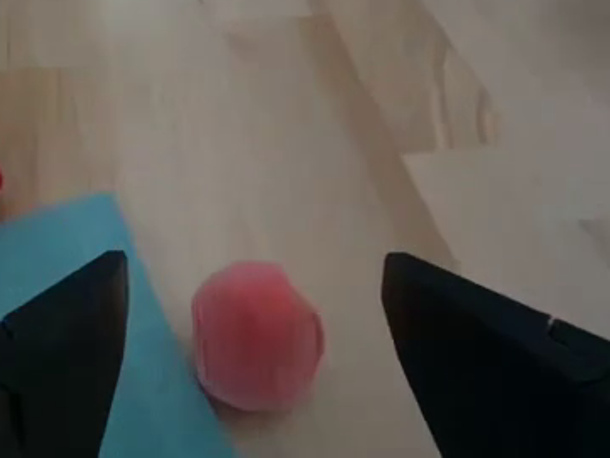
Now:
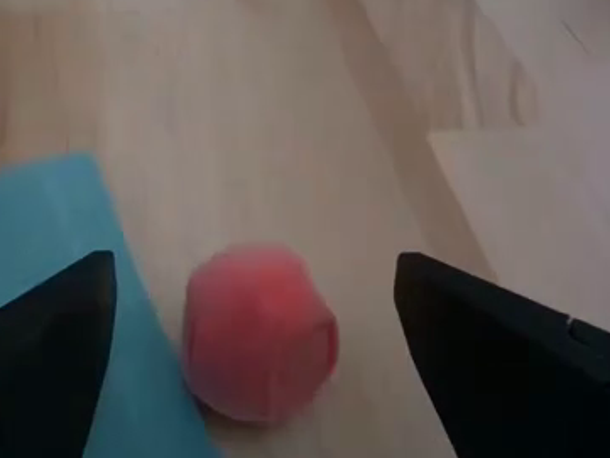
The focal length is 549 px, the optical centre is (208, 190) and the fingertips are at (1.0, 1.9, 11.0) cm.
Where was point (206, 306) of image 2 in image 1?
[212, 313]
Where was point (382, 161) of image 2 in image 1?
[363, 182]
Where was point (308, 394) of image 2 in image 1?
[302, 385]
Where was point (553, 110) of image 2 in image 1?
[515, 130]
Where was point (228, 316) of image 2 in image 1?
[231, 321]
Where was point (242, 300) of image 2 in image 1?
[242, 307]
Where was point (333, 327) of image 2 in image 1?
[320, 326]
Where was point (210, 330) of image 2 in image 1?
[216, 333]
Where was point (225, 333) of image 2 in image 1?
[229, 335]
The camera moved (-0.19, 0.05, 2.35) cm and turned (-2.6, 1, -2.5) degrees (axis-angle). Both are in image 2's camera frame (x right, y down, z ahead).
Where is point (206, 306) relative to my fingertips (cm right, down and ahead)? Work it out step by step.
In image 1: (212, 313)
Lens distortion: small
Without the rotation = (212, 313) rotated by (2.6, -1, 2.5) degrees = (198, 287)
Parallax in y = 287 - 306 = -19 px
Pixels from centre = 287 - 190 = 97 px
Depth = (focal length * move down - pixels from centre * move ahead) / parallax = (549 * 0.05 - 97 * 2.35) / (-19) = (27.45 - 227.95) / (-19) = -200.5 / (-19) = 10.6 cm
Right of the camera = (x - centre x) * depth / focal length = (206 - 208) * 10.6 / 549 = 0.0 cm
Down from the camera = (y - centre y) * depth / focal length = (306 - 190) * 10.6 / 549 = 2.2 cm
Offset = (right, down, depth) - fingertips = (0.0, 2.2, 10.6) - (1.0, 1.9, 11.0) = (-1.0, 0.3, -0.4) cm
Between the fingers? yes
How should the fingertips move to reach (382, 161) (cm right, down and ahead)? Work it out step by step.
In image 1: (363, 182)
Lens distortion: small
Without the rotation = (363, 182) rotated by (2.6, -1, 2.5) degrees = (354, 164)
Parallax in x = 354 - 382 = -28 px
Pixels from centre = 354 - 208 = 146 px
Depth = (focal length * move right - pixels from centre * move ahead) / parallax = (549 * (-0.19) - 146 * 2.35) / (-28) = (-104.31 - 343.1) / (-28) = -447.41 / (-28) = 16.0 cm
Right of the camera = (x - centre x) * depth / focal length = (382 - 208) * 16.0 / 549 = 5.1 cm
Down from the camera = (y - centre y) * depth / focal length = (161 - 190) * 16.0 / 549 = -0.8 cm
Offset = (right, down, depth) - fingertips = (5.1, -0.8, 16.0) - (1.0, 1.9, 11.0) = (4.1, -2.7, 5.0) cm
Between the fingers? no
